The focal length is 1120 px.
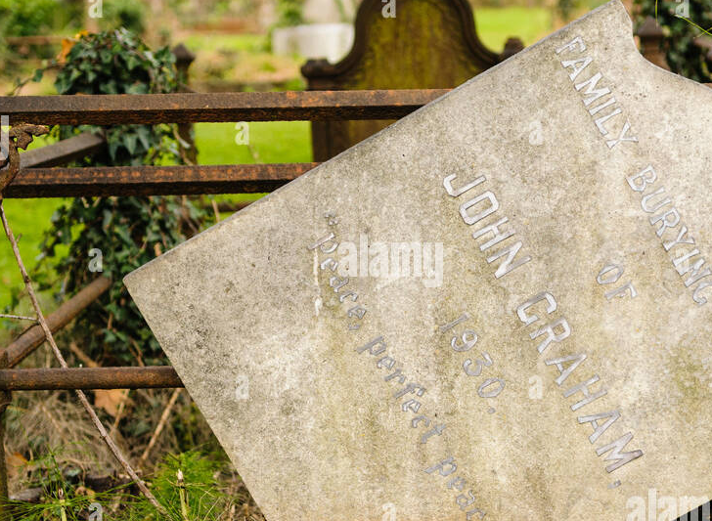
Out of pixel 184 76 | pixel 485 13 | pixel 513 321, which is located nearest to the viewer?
pixel 513 321

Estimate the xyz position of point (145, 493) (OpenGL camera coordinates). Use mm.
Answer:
(-521, -576, -2767)

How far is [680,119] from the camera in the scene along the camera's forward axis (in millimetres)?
2395

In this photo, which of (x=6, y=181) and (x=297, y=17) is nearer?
(x=6, y=181)

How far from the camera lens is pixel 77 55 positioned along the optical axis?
13.5ft

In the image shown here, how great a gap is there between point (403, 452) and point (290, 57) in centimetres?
1356

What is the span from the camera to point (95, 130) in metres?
3.88

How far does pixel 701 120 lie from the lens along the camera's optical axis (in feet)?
7.87

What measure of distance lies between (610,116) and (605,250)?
11.3 inches

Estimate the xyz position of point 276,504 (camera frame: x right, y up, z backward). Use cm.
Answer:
(-17, -53, -241)

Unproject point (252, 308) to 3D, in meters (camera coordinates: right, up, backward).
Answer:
(-0.22, -0.10, -2.43)

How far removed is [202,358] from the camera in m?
2.44

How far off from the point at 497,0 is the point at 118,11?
63.3 ft

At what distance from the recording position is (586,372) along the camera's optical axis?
7.78 feet

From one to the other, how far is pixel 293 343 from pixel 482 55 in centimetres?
365

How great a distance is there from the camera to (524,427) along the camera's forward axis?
7.80 feet

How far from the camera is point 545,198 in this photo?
240 cm

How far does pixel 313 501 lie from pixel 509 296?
613mm

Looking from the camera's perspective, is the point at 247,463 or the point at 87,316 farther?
the point at 87,316

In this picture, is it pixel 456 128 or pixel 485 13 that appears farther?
pixel 485 13

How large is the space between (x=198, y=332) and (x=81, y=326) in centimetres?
184

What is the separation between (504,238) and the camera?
2400 mm

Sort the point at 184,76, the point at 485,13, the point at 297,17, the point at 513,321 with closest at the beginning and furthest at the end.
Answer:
the point at 513,321 < the point at 184,76 < the point at 297,17 < the point at 485,13
